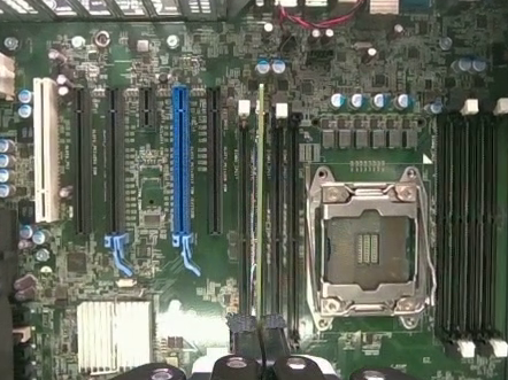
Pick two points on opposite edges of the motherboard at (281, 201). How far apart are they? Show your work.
Physical span ~ 31.8 cm
Opposite edges: (2, 201), (507, 201)
Apparent span = 507 - 2 = 505 px
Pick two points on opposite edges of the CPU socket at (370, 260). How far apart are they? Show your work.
Physical span ~ 8.3 cm
Opposite edges: (370, 183), (370, 315)
Apparent span = 315 - 183 = 132 px
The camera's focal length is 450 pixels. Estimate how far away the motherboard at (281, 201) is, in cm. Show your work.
Depth = focal length * physical span / apparent span = 450 * 31.8 / 505 = 28.3 cm
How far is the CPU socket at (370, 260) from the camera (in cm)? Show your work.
Depth = focal length * physical span / apparent span = 450 * 8.3 / 132 = 28.3 cm
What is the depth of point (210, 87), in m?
0.275
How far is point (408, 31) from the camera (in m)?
0.283
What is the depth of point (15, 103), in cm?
28.0
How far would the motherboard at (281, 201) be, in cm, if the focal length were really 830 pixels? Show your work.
Depth = focal length * physical span / apparent span = 830 * 31.8 / 505 = 52.3 cm
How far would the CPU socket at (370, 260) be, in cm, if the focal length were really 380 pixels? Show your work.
Depth = focal length * physical span / apparent span = 380 * 8.3 / 132 = 23.9 cm
